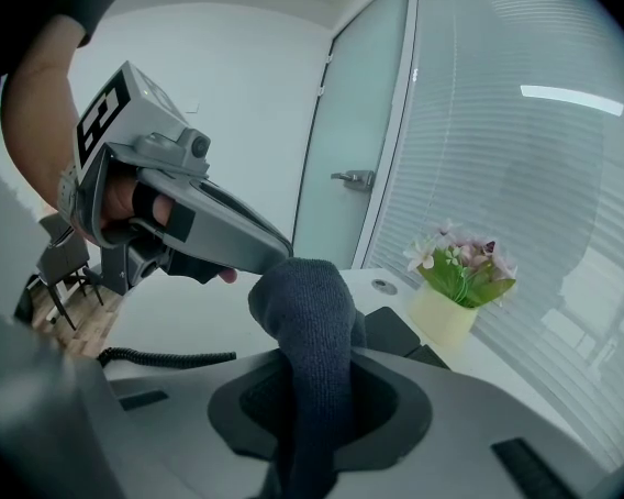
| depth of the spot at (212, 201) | 8.9 cm |
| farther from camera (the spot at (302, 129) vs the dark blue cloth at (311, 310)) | the spot at (302, 129) |
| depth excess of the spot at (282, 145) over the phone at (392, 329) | 105.2 cm |
